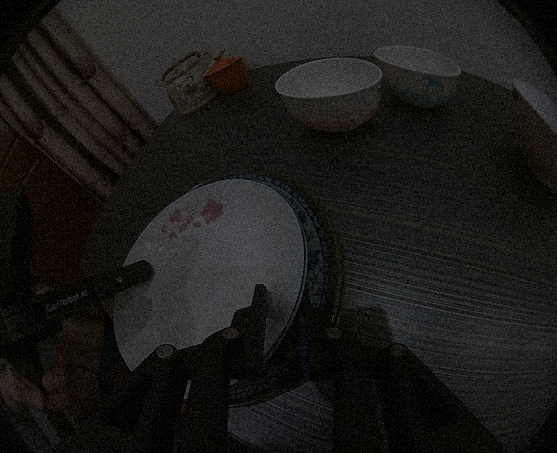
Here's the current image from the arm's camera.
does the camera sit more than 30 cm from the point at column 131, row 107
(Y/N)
Y.

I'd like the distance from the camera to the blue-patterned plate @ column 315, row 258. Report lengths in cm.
Approximately 12.6 cm.

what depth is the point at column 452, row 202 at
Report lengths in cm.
Approximately 13.0 cm.

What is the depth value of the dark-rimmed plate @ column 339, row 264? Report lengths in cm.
Approximately 12.2 cm.

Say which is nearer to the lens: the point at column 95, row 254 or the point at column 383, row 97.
The point at column 383, row 97.

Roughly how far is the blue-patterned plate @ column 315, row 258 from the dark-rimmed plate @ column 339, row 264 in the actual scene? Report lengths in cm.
Approximately 1.5 cm.

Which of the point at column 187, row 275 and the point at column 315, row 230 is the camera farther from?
The point at column 187, row 275.

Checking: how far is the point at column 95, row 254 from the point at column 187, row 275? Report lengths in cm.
Approximately 29.6 cm.

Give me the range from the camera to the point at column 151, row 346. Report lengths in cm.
Approximately 13.8 cm.

